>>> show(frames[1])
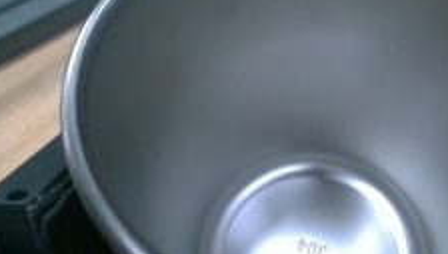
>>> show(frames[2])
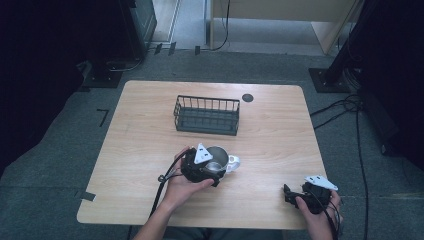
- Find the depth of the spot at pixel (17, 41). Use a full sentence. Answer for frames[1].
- The depth of the spot at pixel (17, 41) is 228 millimeters.
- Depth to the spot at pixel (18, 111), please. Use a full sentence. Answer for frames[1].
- From where the picture was taken, the spot at pixel (18, 111) is about 218 millimeters away.
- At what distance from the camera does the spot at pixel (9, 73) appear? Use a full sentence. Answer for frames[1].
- The z-distance from the camera to the spot at pixel (9, 73) is 230 millimeters.
